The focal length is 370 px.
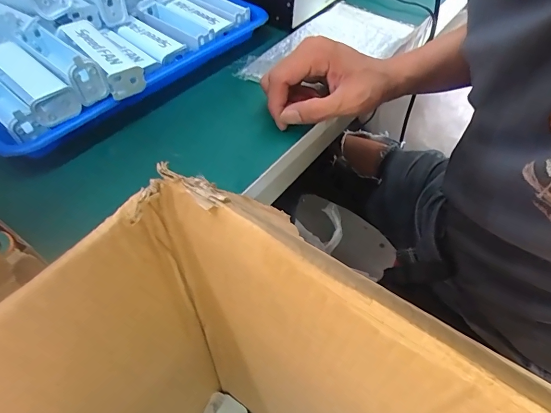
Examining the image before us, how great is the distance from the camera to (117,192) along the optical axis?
1.165 ft

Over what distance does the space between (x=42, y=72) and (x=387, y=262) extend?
98.7 centimetres

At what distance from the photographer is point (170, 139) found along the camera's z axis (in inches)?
14.59

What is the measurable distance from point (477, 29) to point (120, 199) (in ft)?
1.115

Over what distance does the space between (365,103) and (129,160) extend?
0.740 feet

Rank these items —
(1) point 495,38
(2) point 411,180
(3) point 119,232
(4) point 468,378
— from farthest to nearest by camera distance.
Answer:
(2) point 411,180 > (1) point 495,38 > (3) point 119,232 > (4) point 468,378

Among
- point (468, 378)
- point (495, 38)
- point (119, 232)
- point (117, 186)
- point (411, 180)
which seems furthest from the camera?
point (411, 180)

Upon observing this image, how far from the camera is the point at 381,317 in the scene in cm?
13.6

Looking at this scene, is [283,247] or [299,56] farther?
[299,56]

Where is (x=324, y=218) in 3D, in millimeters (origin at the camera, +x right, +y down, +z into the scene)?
(161, 41, 1216)

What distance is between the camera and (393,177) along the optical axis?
1.984 ft

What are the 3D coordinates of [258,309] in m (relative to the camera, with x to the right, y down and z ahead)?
(-0.010, 0.058, 0.207)

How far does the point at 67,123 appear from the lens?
30.9cm

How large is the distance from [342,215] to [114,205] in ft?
2.892

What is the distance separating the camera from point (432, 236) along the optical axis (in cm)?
46.2

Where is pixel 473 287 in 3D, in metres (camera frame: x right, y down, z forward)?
(0.208, 0.086, 0.388)

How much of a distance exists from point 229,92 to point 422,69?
0.661ft

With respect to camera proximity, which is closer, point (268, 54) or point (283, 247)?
point (283, 247)

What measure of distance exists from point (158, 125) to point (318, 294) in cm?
28.2

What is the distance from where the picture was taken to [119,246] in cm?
16.1

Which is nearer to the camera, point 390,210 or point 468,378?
point 468,378

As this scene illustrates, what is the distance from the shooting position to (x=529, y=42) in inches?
7.88

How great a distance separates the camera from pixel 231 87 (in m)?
0.405
